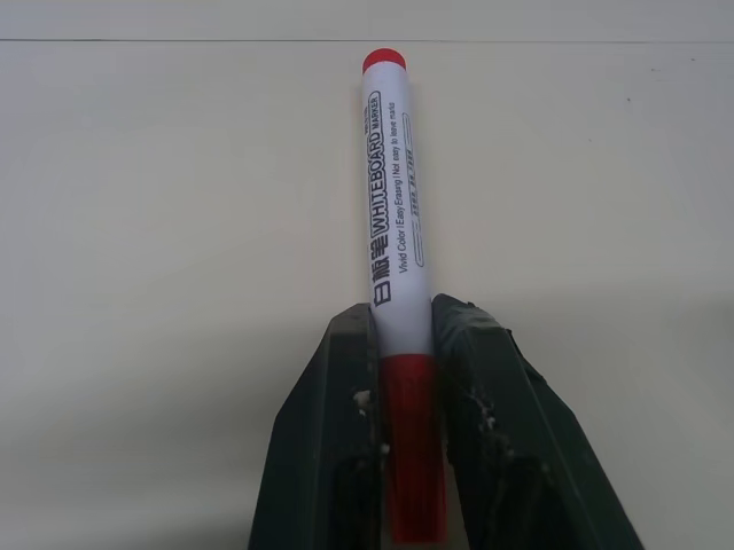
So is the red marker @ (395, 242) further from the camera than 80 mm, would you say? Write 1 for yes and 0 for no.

1

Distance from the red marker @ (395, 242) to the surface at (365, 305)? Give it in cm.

1.6 cm

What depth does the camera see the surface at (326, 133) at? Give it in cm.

14.3 cm

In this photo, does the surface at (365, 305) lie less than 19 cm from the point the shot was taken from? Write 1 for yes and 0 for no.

1

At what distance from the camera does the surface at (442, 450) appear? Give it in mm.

85 mm

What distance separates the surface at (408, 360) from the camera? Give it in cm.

8.9 cm

